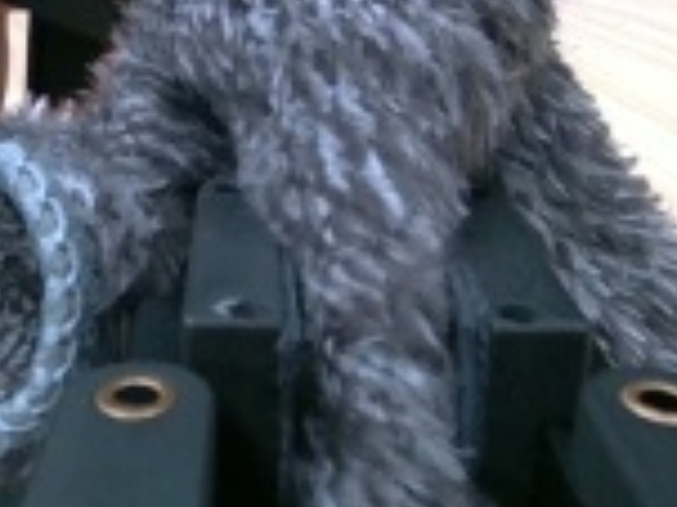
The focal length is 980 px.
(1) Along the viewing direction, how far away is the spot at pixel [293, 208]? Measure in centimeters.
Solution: around 8.3cm
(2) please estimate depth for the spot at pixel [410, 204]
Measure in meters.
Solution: around 0.083m
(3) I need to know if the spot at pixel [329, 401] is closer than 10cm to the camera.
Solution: yes
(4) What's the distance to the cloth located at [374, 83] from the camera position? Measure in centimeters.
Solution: around 8.3cm
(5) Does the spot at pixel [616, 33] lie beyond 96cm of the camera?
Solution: no
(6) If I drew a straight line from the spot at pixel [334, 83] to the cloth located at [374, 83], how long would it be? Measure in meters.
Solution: around 0.003m
